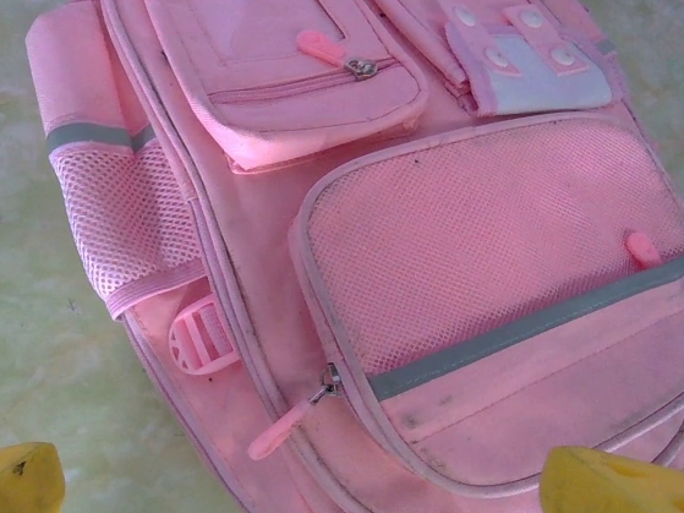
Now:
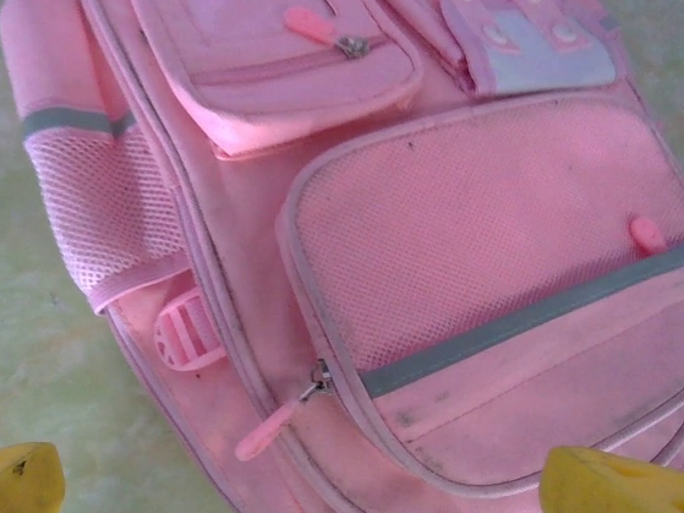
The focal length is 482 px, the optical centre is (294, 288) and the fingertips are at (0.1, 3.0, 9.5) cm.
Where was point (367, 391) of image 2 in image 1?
[375, 394]
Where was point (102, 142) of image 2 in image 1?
[122, 156]
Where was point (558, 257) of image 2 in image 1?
[557, 270]
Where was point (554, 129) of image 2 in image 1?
[553, 148]
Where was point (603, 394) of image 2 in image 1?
[601, 400]
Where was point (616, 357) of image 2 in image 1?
[613, 366]
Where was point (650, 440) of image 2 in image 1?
[645, 445]
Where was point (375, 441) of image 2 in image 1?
[381, 442]
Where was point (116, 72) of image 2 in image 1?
[138, 91]
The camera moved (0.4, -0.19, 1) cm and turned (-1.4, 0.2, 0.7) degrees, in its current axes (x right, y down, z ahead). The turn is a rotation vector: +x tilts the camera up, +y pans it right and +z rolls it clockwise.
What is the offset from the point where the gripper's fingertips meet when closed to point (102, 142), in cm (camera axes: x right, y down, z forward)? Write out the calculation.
Same point in image 1: (122, 156)
Lens distortion: small, but the shift is too small to rely on once the turn is undone
Estimated depth ≈ 22.9 cm
Right of the camera = (x − centre x) × depth ÷ focal length = (102 − 294) × 22.9 ÷ 482 = -9.1 cm
Down from the camera = (y − centre y) × depth ÷ focal length = (142 − 288) × 22.9 ÷ 482 = -6.9 cm
From the fingertips = (right, down, depth) − fingertips = (-9.1, -6.9, 22.9) − (0.1, 3.0, 9.5) = (-9.2, -9.9, 13.4) cm
Between the fingers? no
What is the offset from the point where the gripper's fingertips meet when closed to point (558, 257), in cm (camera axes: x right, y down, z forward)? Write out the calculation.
Same point in image 1: (557, 270)
Lens distortion: small
Corrected for the turn = (557, 270) rotated by (1.4, -0.2, -0.7) degrees = (555, 255)
Parallax in x = 555 − 558 = -3 px, too small to triangulate
Estimated depth ≈ 21.5 cm
Right of the camera = (x − centre x) × depth ÷ focal length = (558 − 294) × 21.5 ÷ 482 = 11.8 cm
Down from the camera = (y − centre y) × depth ÷ focal length = (257 − 288) × 21.5 ÷ 482 = -1.4 cm
From the fingertips = (right, down, depth) − fingertips = (11.8, -1.4, 21.5) − (0.1, 3.0, 9.5) = (11.7, -4.4, 12.0) cm
Between the fingers? no
